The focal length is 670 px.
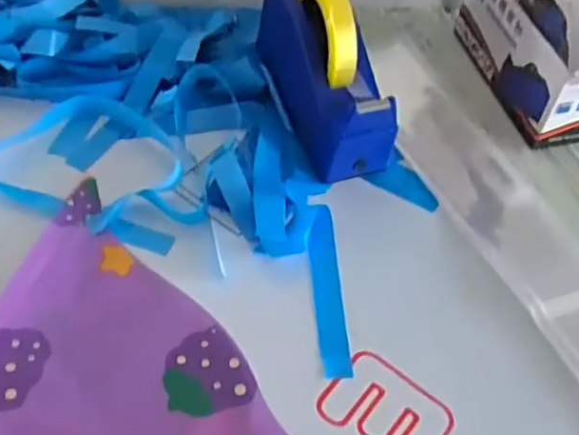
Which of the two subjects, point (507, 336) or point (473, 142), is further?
point (473, 142)

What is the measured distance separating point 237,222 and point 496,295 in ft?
0.77

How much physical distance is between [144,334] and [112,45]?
33.0 cm

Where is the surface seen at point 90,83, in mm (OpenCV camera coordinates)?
(-205, -138, 694)

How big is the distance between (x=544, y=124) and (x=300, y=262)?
0.29 metres

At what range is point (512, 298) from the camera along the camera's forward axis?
57.4cm

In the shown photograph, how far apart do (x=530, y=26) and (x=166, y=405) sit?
0.49 meters

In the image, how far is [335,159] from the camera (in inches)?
24.78

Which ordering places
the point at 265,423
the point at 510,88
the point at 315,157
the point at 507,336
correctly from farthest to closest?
1. the point at 510,88
2. the point at 315,157
3. the point at 507,336
4. the point at 265,423

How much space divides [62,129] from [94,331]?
235 millimetres

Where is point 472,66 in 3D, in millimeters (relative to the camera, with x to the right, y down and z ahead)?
(209, -172, 771)

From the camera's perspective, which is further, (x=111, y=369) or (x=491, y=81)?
(x=491, y=81)

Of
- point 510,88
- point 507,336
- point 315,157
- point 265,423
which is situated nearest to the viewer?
point 265,423

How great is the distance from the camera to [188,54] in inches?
27.65

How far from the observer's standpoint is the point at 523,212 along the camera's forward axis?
2.250 ft

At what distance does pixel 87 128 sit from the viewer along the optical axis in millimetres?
671

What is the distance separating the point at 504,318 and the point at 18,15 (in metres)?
0.56

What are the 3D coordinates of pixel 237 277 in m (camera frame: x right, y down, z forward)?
(-0.045, 0.051, 0.573)

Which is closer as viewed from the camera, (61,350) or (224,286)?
(61,350)

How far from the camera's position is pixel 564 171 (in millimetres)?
678

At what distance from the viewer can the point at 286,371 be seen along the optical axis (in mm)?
529

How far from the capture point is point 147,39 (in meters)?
0.70

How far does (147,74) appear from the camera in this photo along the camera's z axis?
69.3 centimetres
